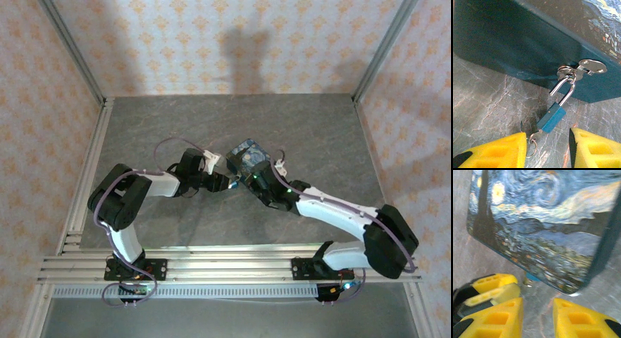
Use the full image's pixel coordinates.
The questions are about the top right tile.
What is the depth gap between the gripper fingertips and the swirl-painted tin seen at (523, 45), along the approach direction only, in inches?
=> 0.6
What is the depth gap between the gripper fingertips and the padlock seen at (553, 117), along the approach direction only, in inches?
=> 0.8
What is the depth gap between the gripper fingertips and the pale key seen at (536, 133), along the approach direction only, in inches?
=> 0.9
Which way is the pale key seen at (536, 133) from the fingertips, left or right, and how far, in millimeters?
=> 10 left
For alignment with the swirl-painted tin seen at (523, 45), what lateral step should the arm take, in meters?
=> 0.015 left
